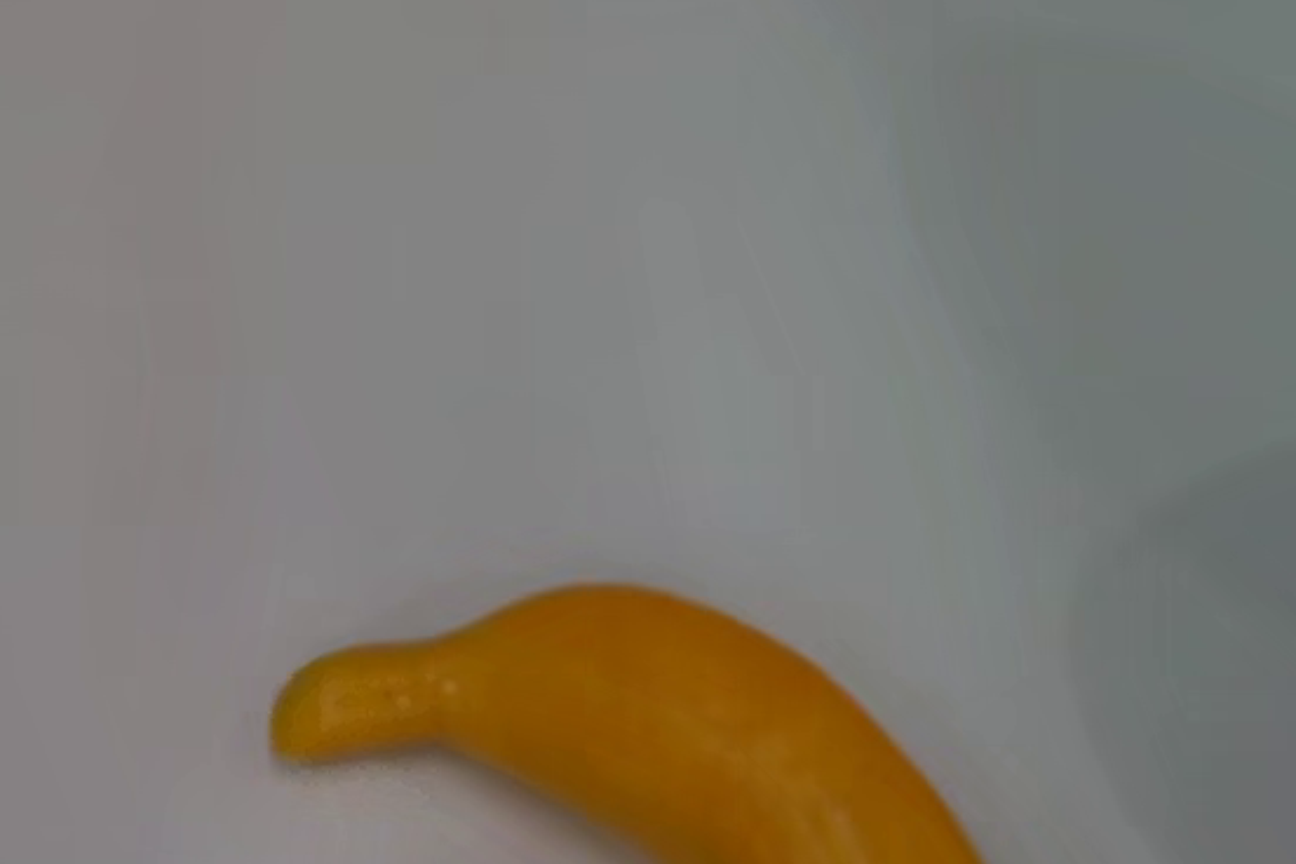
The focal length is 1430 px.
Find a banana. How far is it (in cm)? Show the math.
Position in the image: (656, 714)
Endpoints: (625, 836), (702, 607)
Size in pixels = sqrt((702 - 625)^2 + (836 - 607)^2) = 242 px
Real size ≈ 3.7 cm
Distance = focal length * real size / size in pixels = 1430 * 3.7 / 242 = 21.9 cm
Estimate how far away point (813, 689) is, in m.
0.227
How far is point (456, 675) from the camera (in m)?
0.229
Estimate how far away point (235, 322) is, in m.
0.285
